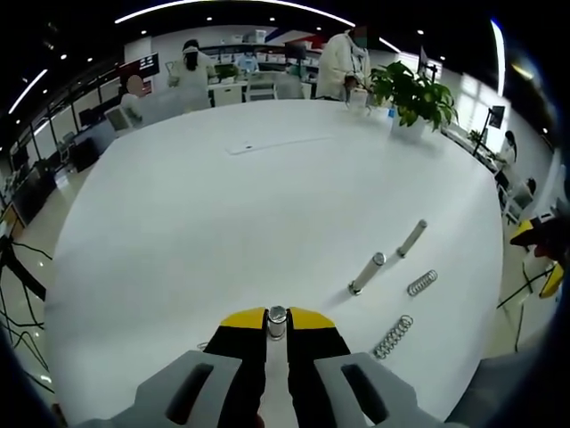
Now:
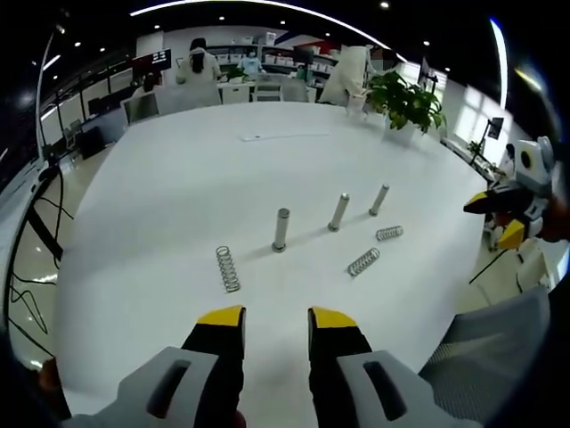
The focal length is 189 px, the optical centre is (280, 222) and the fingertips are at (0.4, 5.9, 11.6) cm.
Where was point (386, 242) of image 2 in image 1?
[419, 294]
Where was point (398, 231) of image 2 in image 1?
[432, 277]
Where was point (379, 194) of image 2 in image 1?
[413, 233]
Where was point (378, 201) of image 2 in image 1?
[411, 240]
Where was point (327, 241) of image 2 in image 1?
[349, 307]
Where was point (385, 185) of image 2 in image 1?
[421, 222]
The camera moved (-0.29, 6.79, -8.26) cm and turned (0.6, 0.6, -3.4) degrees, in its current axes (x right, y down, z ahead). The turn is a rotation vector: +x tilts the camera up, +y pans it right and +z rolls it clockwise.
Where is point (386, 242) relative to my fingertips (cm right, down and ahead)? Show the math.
Match in image 1: (419, 294)
Lens distortion: too large to triangulate
Depth by eye ≈ 25.2 cm
Right of the camera ≈ 16.1 cm
Down from the camera ≈ 2.9 cm
Offset = (right, down, depth) - fingertips = (16.1, 2.9, 25.2) - (0.4, 5.9, 11.6) = (15.7, -3.0, 13.6) cm
Would the fingertips close on that exact spot? no
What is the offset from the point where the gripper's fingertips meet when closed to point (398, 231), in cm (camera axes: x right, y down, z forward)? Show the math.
Match in image 1: (432, 277)
Lens distortion: too large to triangulate
Depth by eye ≈ 25.9 cm
Right of the camera ≈ 18.9 cm
Down from the camera ≈ 1.4 cm
Offset = (right, down, depth) - fingertips = (18.9, 1.4, 25.9) - (0.4, 5.9, 11.6) = (18.5, -4.5, 14.3) cm
Would the fingertips close on that exact spot? no
